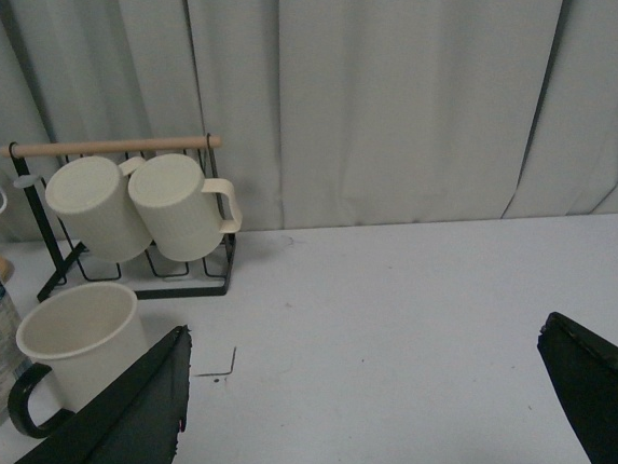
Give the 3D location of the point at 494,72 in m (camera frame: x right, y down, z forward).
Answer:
(0.219, -0.188, 0.501)

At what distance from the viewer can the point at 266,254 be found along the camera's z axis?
0.59 meters

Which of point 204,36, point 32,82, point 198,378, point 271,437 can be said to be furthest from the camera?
point 32,82

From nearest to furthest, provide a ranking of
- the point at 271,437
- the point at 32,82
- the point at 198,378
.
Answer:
the point at 271,437
the point at 198,378
the point at 32,82

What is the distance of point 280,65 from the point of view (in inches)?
18.98

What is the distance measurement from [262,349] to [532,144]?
0.44m

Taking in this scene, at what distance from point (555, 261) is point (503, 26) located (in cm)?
29.8

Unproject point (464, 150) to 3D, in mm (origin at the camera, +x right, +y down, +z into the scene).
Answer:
(205, -108, 565)

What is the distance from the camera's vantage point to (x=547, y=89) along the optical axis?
51.7 cm

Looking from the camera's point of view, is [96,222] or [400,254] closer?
[96,222]

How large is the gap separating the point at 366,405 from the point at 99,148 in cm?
38.5

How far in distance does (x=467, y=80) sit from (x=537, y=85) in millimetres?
87

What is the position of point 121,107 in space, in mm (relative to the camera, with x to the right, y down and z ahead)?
(-230, -153, 525)

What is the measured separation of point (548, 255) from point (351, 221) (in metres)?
0.27

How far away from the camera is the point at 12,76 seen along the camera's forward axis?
1.617ft

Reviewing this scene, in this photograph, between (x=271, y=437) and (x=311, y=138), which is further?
(x=311, y=138)

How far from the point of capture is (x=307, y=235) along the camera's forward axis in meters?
0.62

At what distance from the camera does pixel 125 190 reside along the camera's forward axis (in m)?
0.43

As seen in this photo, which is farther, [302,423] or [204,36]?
[204,36]

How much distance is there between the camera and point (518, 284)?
51.6cm

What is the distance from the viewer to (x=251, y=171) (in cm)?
57.0

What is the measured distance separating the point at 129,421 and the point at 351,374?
0.36m

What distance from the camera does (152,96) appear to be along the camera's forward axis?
502 mm
